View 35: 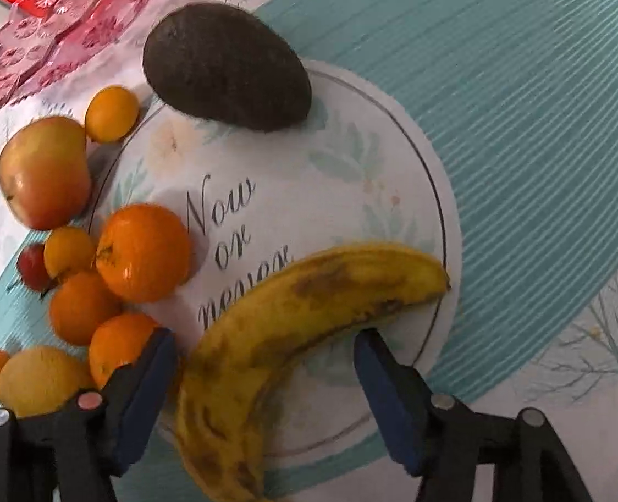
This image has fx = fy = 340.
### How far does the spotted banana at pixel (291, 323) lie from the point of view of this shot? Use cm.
10.5

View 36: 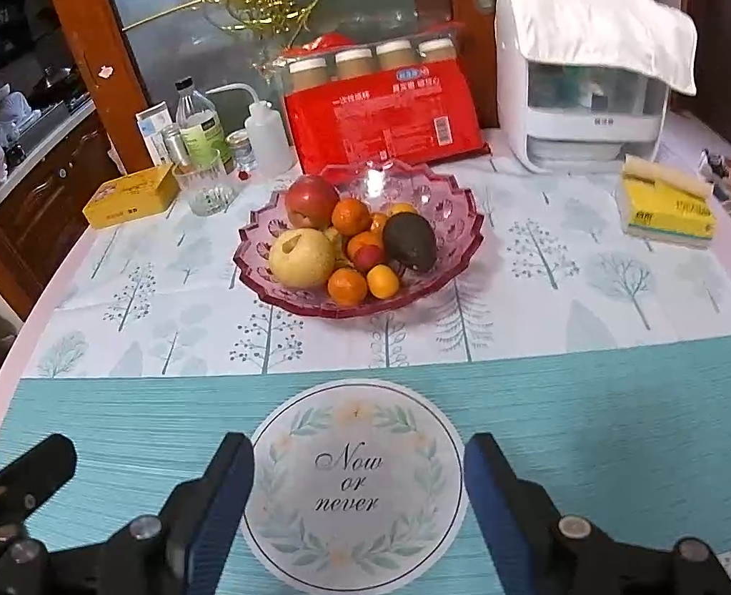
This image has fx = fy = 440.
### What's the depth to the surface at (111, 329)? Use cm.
52.5

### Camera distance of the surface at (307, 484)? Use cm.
35.1

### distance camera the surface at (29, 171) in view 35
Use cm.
12.0

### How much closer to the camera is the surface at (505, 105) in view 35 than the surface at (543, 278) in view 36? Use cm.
35.3

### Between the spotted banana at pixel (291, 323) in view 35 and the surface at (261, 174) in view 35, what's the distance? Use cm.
7.4

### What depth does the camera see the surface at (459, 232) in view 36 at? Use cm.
47.7

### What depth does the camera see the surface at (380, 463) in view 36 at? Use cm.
35.7

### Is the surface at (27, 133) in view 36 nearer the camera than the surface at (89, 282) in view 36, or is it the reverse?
surface at (89, 282) in view 36

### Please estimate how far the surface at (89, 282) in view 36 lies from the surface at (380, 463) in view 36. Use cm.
55.5

